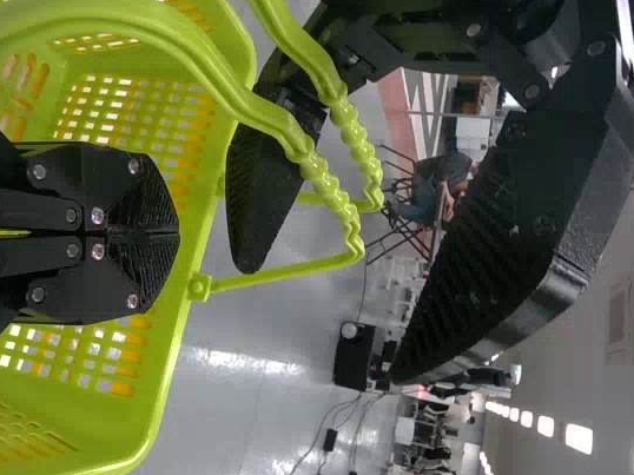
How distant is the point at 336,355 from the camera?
4.22 m

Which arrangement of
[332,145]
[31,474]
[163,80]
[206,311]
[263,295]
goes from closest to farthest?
1. [31,474]
2. [163,80]
3. [206,311]
4. [263,295]
5. [332,145]

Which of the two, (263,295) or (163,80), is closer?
(163,80)

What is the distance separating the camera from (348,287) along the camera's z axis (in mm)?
4378

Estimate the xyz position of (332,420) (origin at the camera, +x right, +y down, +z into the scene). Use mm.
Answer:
(155, 1757, 4469)

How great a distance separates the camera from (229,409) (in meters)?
2.43

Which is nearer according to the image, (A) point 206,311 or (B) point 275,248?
(A) point 206,311

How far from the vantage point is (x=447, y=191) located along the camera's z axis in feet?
14.76

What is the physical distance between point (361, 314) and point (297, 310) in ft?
6.26

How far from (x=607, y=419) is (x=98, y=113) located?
558.6 cm

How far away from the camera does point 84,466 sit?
0.29 meters

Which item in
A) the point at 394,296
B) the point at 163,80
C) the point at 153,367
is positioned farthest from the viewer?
the point at 394,296

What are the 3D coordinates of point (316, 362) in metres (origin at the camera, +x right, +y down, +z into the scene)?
(-0.003, 1.006, 3.751)

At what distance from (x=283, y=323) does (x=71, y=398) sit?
2678 millimetres

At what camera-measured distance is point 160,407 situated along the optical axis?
0.34 m

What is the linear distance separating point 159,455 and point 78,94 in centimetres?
184.9

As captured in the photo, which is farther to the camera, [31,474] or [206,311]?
[206,311]

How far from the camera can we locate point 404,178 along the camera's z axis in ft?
18.08

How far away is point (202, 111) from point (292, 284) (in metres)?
2.69

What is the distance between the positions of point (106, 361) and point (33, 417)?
0.06 metres

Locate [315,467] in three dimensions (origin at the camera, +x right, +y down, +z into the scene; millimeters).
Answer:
(-14, 2010, 4063)

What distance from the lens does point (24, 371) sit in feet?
1.19

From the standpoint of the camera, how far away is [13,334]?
373mm
